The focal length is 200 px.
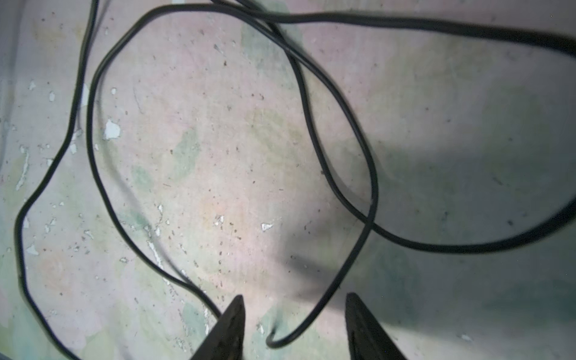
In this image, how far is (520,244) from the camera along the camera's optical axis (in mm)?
87

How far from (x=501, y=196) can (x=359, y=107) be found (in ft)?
0.24

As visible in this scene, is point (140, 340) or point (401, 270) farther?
point (140, 340)

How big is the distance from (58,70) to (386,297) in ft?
0.86

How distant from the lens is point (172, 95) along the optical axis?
0.434ft

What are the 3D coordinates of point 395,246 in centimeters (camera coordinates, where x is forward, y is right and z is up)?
(10.1, 5.5, -3.2)

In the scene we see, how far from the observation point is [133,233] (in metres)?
0.15

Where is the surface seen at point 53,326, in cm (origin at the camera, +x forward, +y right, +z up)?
(18.7, -21.3, -12.4)

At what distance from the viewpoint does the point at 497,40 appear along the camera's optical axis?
8.5 centimetres

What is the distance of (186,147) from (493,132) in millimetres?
160

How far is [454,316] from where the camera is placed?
9.6cm

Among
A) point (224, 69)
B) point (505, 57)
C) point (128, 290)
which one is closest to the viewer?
point (505, 57)

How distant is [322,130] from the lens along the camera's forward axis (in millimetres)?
108

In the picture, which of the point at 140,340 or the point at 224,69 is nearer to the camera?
the point at 224,69

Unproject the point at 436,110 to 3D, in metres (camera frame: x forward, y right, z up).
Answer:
(0.093, 0.068, 0.030)

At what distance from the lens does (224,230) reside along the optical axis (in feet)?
0.42

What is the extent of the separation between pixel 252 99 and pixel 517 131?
12.4cm

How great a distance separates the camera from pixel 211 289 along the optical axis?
0.442ft

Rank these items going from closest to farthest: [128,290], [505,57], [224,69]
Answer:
[505,57] → [224,69] → [128,290]

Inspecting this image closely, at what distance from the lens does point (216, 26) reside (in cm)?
12.0

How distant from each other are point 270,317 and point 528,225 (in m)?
0.14

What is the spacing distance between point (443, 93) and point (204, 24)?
13.1cm
